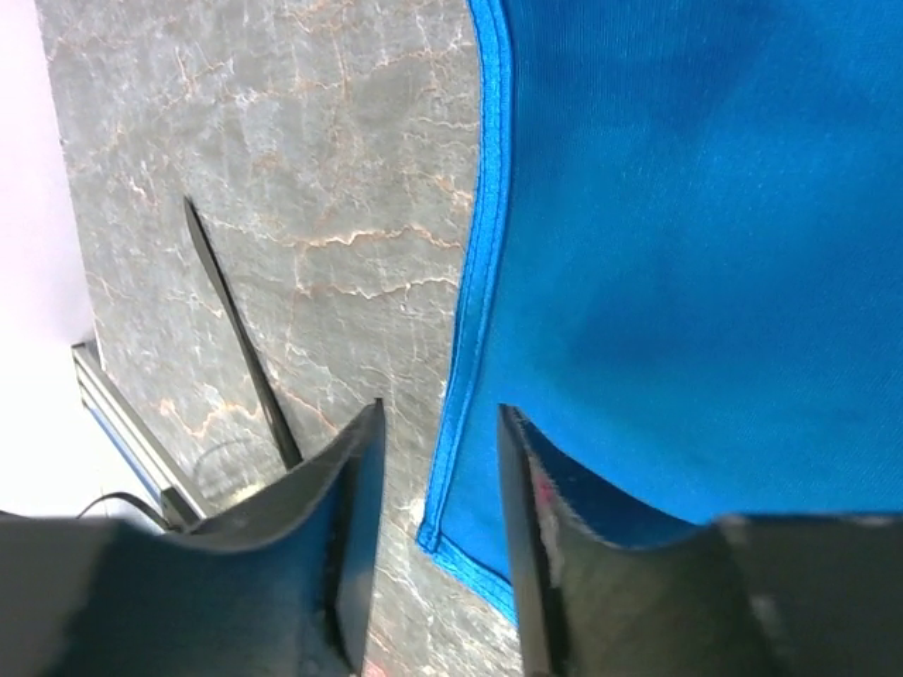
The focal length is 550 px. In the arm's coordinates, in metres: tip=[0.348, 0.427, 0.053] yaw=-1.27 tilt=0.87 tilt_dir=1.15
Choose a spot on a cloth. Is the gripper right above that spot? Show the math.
Cloth: pixel (682, 299)
Going straight down, the gripper lands at: (518, 377)
Error right in the image ≈ 0.047 m
Error up in the image ≈ 0.035 m
Image right, in the arm's axes = (cos(yaw), sin(yaw)) = (cos(-1.27), sin(-1.27)) = (0.296, -0.955)
Image up, in the arm's axes = (-sin(yaw), cos(yaw)) = (0.955, 0.296)
Move = error right · image right + error up · image up = 0.047 · (0.296, -0.955) + 0.035 · (0.955, 0.296) = (0.047, -0.035) m
Goal = tip + move = (0.348, 0.427) + (0.047, -0.035) = (0.395, 0.392) m
Length of the move = √(0.047² + (-0.035)²) = 0.059 m
Lined up (within 0.02 m)? 0.059 ≥ 0.02, so no
